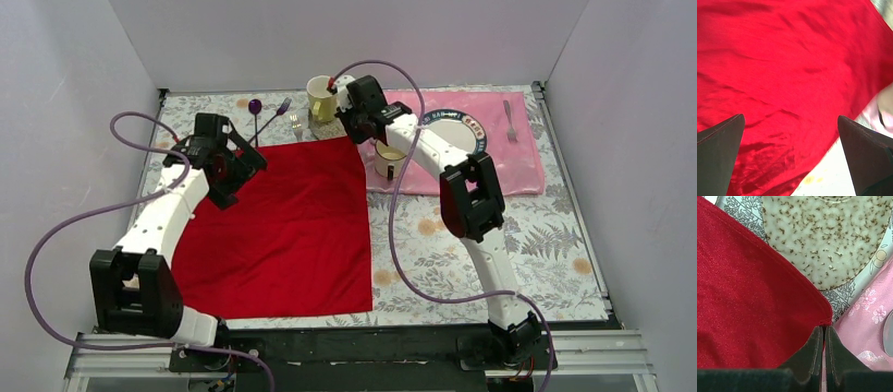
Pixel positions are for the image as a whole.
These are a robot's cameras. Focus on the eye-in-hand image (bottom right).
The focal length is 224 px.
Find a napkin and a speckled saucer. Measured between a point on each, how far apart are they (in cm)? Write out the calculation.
Napkin: at (718, 295), depth ≈ 20.3 cm
Speckled saucer: at (826, 238), depth ≈ 20.4 cm
Gap across the image ≈ 11.1 cm
Depth gap = 20.4 − 20.3 = 0.1 cm
Total distance = √(gap across the image² + depth gap²) = √(11.1² + 0.1²) = 11.1 cm
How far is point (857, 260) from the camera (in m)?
0.207
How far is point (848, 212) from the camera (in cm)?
20.3
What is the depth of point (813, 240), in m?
0.203
